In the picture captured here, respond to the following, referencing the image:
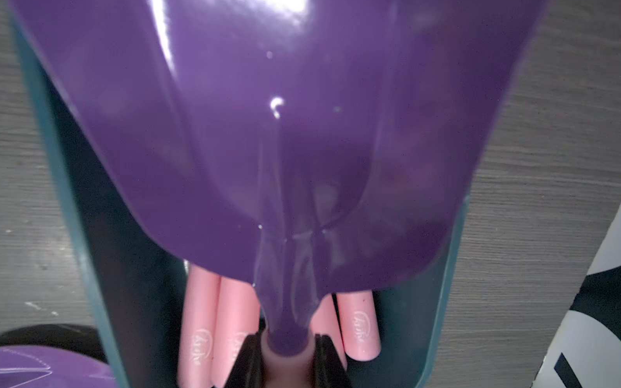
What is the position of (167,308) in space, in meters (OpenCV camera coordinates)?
(-0.089, 0.066, 0.155)

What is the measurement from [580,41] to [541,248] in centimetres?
14.8

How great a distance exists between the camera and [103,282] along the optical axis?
0.335 feet

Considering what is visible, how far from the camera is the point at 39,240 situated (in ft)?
0.488

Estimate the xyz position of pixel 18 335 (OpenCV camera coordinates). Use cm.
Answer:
(-20.1, 9.1, 16.4)

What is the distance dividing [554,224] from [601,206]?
4.4 centimetres

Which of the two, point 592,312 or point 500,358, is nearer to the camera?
point 500,358

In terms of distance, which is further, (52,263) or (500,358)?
(500,358)

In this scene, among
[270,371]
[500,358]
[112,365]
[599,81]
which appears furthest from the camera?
[500,358]

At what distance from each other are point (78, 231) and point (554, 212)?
317mm

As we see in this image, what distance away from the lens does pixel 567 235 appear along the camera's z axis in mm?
241

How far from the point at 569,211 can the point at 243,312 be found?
0.272m

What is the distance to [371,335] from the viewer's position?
0.169 metres

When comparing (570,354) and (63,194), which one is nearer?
(63,194)

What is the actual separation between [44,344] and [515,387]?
433 mm

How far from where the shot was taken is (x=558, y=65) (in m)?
0.191

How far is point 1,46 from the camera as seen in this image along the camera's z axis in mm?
120

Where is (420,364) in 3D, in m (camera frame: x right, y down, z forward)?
(0.062, 0.091, 0.153)

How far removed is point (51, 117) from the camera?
7.7 centimetres

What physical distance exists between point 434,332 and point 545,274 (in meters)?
0.178

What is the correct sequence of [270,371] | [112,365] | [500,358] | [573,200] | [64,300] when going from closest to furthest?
[270,371], [112,365], [64,300], [573,200], [500,358]

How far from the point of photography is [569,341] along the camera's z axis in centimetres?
33.8

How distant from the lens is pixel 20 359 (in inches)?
6.48
